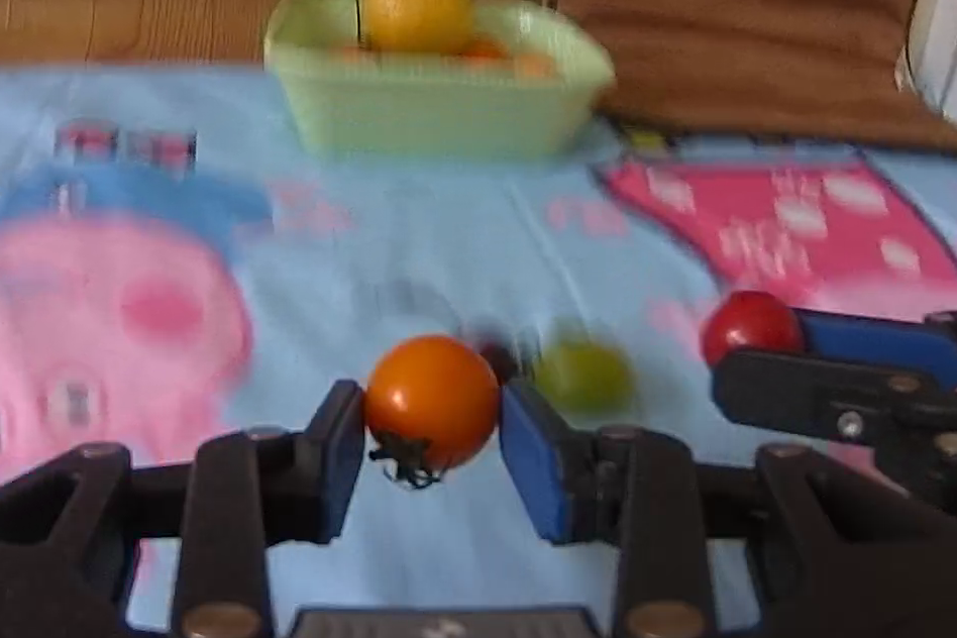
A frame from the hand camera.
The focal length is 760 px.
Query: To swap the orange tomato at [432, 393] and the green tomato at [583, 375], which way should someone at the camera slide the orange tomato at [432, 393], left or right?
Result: right
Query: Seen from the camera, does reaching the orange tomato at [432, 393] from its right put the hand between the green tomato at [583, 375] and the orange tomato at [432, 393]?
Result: yes
